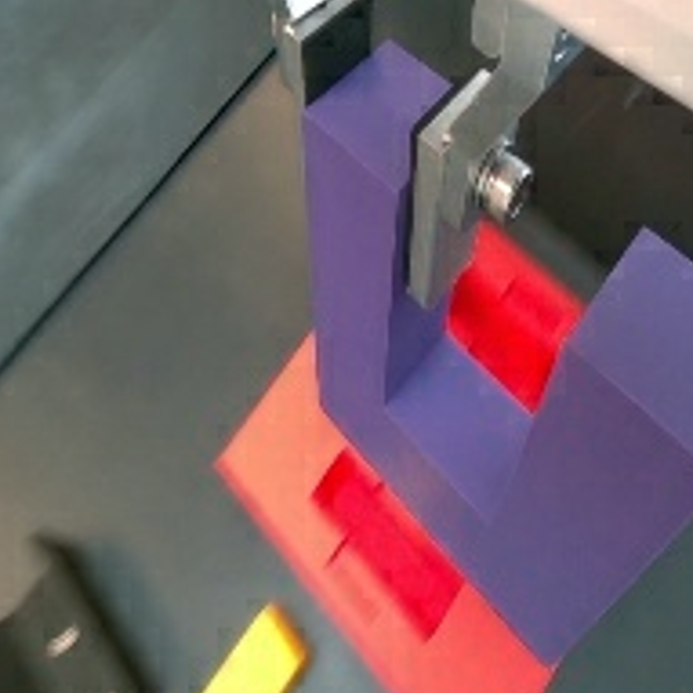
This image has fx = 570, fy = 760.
estimated depth of the board located at (364,502): 41 centimetres
more remote of the spot at pixel (596,197) and the spot at pixel (107,139): the spot at pixel (107,139)
camera-to-spot at pixel (146,527) distance: 45 centimetres
the spot at pixel (41,633) camera range: 43 centimetres
the spot at pixel (41,633) ↔ the board located at (364,502) distance: 26 centimetres
the spot at pixel (346,509) depth: 41 centimetres
estimated depth of the spot at pixel (179,143): 54 centimetres
estimated depth of the spot at pixel (23,48): 48 centimetres
